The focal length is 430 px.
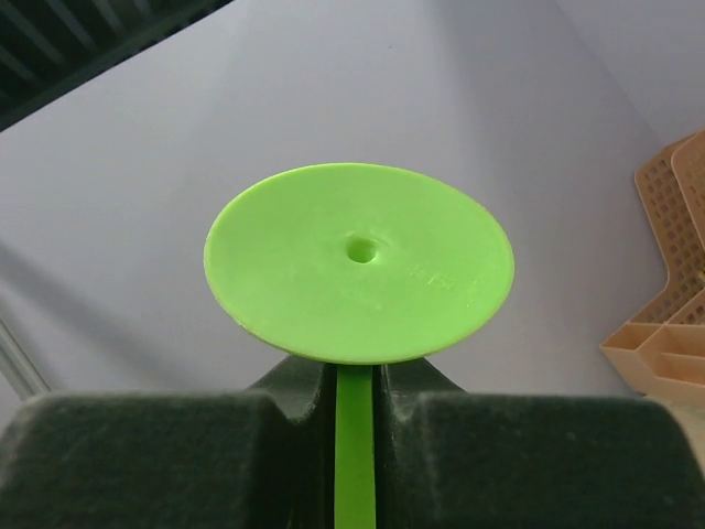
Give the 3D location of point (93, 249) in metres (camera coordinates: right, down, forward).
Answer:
(-0.406, -0.031, 0.652)

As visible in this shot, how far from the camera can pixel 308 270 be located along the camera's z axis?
4.09 inches

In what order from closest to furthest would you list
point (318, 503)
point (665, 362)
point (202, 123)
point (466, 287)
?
point (318, 503) < point (466, 287) < point (665, 362) < point (202, 123)

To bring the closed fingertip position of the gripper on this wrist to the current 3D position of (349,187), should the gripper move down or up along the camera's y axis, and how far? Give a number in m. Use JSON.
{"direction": "up", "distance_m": 0.039}

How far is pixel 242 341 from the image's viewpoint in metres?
0.660

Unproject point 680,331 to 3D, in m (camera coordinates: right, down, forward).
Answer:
(0.450, 0.085, 0.600)

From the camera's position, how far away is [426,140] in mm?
717

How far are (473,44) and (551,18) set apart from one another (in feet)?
0.509

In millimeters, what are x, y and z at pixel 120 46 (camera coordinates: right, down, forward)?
(-1143, -1068, 2042)

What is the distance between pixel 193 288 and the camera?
66.1 cm

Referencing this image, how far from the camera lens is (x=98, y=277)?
25.56 inches

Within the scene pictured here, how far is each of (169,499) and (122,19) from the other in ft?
8.050

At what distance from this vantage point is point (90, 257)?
2.136 ft

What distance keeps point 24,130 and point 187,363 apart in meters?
0.441

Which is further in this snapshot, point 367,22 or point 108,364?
point 367,22

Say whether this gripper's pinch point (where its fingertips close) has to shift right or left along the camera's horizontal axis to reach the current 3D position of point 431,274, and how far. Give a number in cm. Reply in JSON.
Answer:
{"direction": "right", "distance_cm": 1.8}

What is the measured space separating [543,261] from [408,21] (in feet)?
1.536

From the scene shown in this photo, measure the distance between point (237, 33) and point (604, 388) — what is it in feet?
2.755

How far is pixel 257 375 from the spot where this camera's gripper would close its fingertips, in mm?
551

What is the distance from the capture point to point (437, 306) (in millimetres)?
98

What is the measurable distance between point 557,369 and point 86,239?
0.770 m

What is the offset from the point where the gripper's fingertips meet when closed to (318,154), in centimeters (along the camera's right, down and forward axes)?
(-6.5, -20.2, 54.9)

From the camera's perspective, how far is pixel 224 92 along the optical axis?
0.696 metres

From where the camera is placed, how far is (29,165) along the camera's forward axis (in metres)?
0.657

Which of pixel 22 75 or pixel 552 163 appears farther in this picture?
pixel 22 75

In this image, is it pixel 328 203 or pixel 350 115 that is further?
pixel 350 115

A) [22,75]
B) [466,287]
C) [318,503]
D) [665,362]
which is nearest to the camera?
[318,503]
